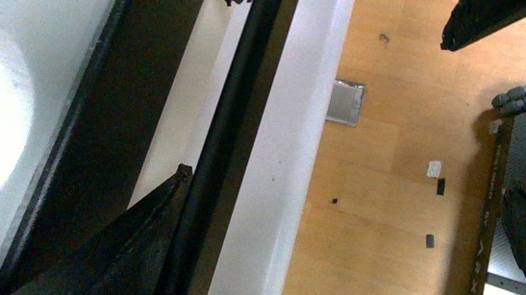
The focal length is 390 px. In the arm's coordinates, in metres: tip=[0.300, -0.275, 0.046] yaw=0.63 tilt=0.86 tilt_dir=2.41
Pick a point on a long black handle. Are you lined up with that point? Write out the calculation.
Long black handle: at (224, 122)
Spot straight below the gripper: (386, 212)
Offset right in the image ≈ -0.026 m
Offset up in the image ≈ 0.010 m
Image right, in the arm's axes = (cos(yaw), sin(yaw)) = (cos(0.63), sin(0.63)) = (0.808, 0.589)
Image up, in the arm's axes = (-sin(yaw), cos(yaw)) = (-0.589, 0.808)
Move = offset right · image right + offset up · image up = -0.026 · (0.808, 0.589) + 0.010 · (-0.589, 0.808) = (-0.027, -0.007) m
Goal = tip + move = (0.300, -0.275) + (-0.027, -0.007) = (0.273, -0.282) m
Length of the move = √((-0.027)² + (-0.007)²) = 0.028 m
Lined up (within 0.02 m)? 0.028 ≥ 0.02, so no
